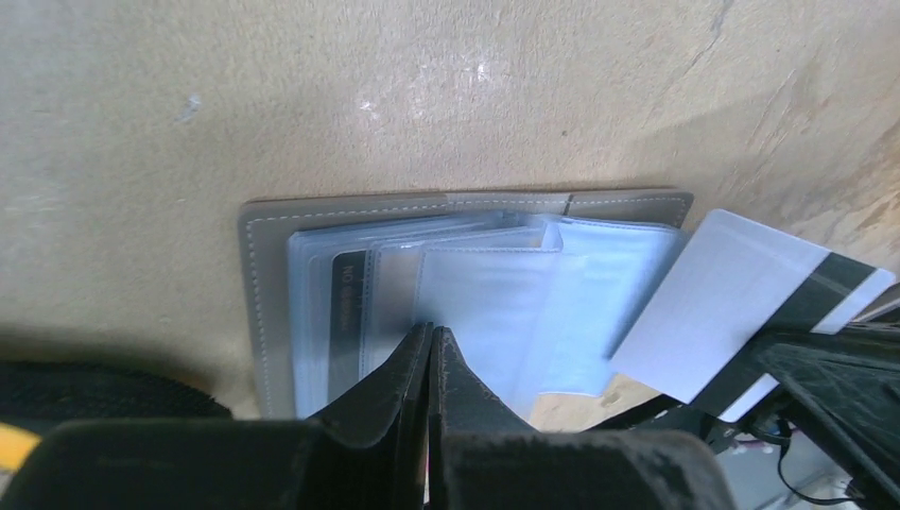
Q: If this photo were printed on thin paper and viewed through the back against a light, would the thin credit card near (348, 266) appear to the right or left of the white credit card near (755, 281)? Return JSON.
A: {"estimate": "right"}
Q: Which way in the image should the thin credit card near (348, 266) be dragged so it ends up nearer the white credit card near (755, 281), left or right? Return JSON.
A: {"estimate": "right"}
